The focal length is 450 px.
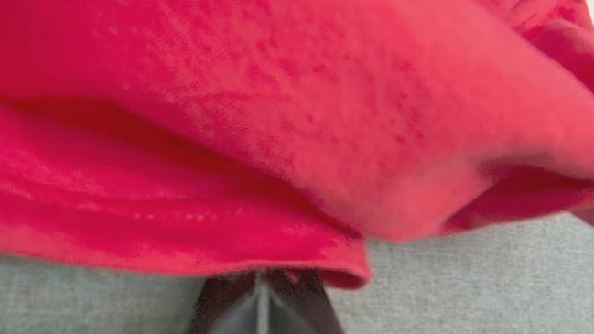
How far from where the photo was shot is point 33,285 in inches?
2.71

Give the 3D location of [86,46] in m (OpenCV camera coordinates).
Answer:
(-0.029, -0.017, 0.060)

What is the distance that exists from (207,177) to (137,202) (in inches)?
0.51

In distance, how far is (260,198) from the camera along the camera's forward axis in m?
0.083

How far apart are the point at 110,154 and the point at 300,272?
42 mm

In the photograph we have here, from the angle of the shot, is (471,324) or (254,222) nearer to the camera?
(254,222)

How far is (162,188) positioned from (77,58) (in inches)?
1.03

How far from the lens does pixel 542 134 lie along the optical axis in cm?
7.2

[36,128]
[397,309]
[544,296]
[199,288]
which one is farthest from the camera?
[544,296]

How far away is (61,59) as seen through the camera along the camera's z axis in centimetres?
5.9

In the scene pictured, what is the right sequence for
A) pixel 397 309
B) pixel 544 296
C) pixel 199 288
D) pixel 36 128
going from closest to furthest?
pixel 36 128 → pixel 199 288 → pixel 397 309 → pixel 544 296

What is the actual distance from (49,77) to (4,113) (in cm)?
1.2

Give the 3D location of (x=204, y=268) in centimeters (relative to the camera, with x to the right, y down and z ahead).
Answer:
(-1.6, 1.8, 7.8)

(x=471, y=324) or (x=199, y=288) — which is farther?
(x=471, y=324)

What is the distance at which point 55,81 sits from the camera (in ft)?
0.199

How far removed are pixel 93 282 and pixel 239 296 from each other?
0.026 meters

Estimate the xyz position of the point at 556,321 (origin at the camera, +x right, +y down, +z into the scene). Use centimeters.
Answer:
(9.8, 5.8, 17.2)

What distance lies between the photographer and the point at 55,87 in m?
0.061

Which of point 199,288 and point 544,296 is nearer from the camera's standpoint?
point 199,288

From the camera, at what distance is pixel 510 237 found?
0.163 meters

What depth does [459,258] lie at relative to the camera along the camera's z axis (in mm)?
142

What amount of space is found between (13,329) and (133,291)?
2.1 cm

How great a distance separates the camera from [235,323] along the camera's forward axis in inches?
2.87
